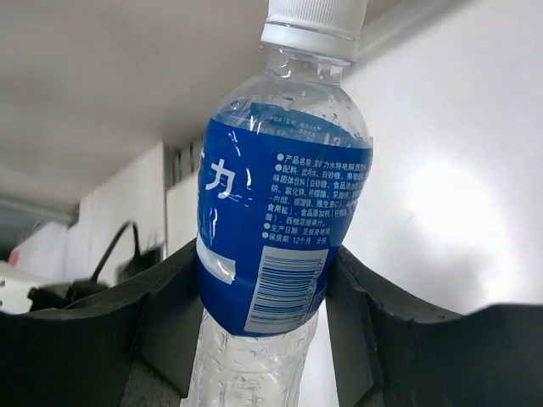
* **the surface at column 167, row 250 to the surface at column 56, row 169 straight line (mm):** 307
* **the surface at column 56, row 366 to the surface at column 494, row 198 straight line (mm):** 316
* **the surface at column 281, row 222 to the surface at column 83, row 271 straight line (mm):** 646
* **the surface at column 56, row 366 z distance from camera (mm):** 52
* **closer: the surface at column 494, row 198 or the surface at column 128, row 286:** surface at column 128, row 286
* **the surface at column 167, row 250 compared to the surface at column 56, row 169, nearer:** surface at column 167, row 250
